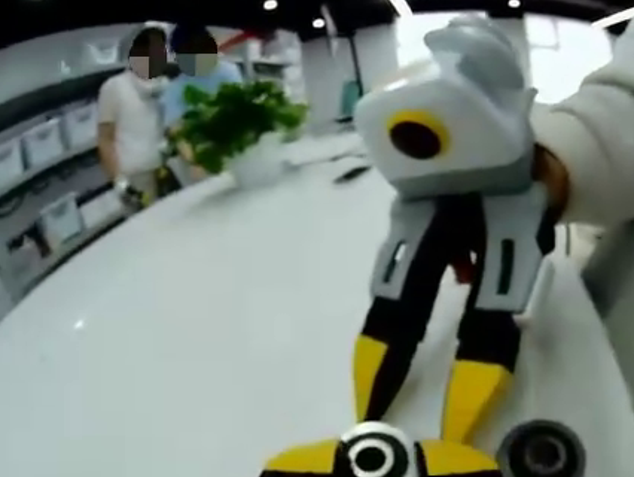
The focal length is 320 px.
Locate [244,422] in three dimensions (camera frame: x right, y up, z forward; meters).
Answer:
(-0.046, -0.103, 0.159)

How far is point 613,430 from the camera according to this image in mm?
83

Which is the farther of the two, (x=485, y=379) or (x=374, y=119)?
(x=374, y=119)

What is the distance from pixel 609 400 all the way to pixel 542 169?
0.137 m

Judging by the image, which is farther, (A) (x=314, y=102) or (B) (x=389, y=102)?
(A) (x=314, y=102)

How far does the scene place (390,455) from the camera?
0.336ft

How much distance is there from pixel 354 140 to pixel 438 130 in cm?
123.8

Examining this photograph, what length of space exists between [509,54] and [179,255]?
18.84 inches

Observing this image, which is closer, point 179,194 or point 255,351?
point 255,351

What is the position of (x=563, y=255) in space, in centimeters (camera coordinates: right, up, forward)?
(23.3, -0.7, 23.7)

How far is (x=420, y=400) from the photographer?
5.77 inches

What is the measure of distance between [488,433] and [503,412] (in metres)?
0.016

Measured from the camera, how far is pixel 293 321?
0.794 feet

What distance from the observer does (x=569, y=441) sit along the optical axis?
0.258ft

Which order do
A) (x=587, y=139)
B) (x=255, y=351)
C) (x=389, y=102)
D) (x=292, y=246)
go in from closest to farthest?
(x=389, y=102) → (x=587, y=139) → (x=255, y=351) → (x=292, y=246)

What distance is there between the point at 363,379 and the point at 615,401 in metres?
0.146

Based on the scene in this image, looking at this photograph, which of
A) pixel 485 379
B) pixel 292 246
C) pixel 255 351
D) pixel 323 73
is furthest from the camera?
pixel 323 73

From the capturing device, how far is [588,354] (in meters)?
0.133

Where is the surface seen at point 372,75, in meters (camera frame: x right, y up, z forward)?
(0.794, 2.757, 4.756)

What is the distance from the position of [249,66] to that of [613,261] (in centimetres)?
374.1

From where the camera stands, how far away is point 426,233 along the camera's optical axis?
6.21 inches

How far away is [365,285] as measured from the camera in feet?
0.874

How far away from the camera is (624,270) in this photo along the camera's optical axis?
0.163 meters
